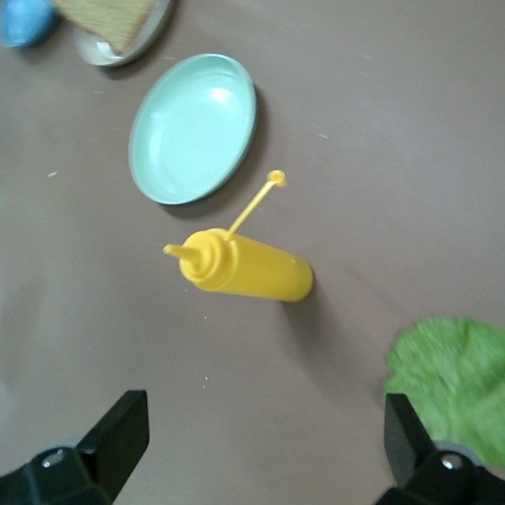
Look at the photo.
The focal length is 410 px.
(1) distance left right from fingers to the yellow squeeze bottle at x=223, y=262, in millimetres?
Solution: 40 millimetres to the left.
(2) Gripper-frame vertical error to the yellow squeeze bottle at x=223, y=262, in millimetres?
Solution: 39 millimetres up.
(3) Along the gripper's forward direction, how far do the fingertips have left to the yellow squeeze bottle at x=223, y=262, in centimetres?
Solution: 13.0 centimetres.
